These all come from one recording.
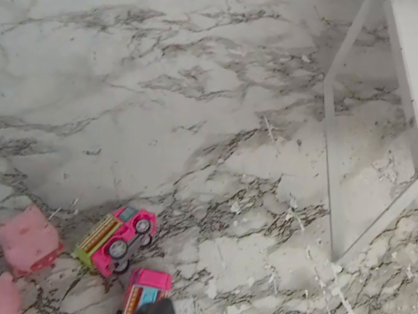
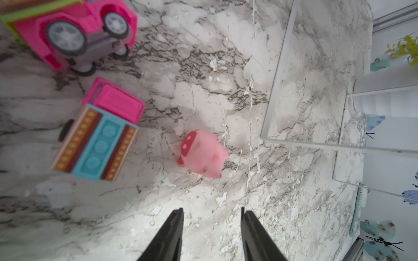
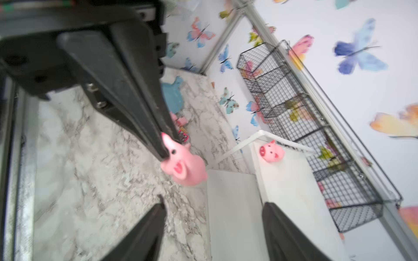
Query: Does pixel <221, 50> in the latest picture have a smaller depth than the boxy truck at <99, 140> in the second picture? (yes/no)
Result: no
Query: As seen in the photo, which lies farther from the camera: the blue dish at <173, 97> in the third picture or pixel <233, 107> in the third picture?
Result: pixel <233, 107> in the third picture
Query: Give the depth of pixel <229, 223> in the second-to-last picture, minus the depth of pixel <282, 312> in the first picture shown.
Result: -0.200m
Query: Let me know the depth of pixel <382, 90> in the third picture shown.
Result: 0.398m
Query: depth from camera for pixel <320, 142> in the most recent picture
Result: 0.495m
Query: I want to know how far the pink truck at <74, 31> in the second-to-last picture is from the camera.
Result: 0.064m
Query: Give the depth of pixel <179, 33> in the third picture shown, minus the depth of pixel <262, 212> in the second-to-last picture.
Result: 0.518m
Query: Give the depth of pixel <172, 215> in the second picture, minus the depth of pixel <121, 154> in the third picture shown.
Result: -0.360m
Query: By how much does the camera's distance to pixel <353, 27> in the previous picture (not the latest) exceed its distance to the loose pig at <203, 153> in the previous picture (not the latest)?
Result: 0.268m
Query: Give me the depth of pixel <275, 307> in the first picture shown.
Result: 0.363m
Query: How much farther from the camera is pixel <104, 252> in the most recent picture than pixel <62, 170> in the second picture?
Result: 0.274m
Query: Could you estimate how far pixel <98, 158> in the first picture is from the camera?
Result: 0.405m
